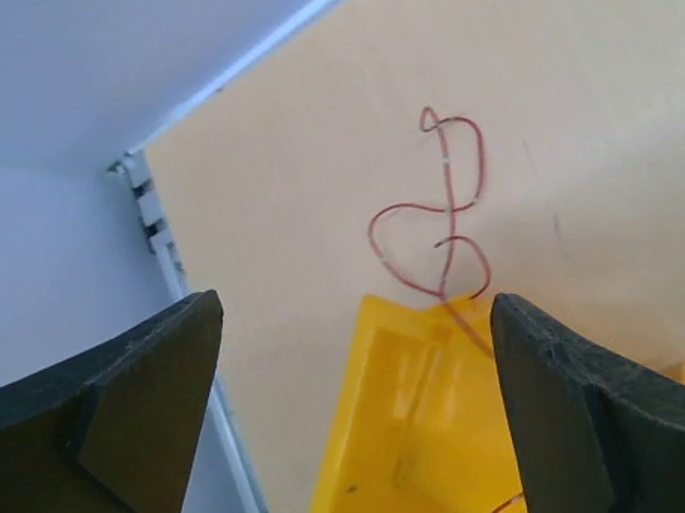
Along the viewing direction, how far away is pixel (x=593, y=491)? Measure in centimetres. 8.1 centimetres.
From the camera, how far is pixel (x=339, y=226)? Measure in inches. 12.6 inches.
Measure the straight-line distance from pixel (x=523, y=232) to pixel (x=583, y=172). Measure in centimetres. 3.8 centimetres.
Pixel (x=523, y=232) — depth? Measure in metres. 0.271 metres.
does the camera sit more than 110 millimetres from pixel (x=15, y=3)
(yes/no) Yes.
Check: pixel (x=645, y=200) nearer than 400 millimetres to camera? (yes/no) Yes.
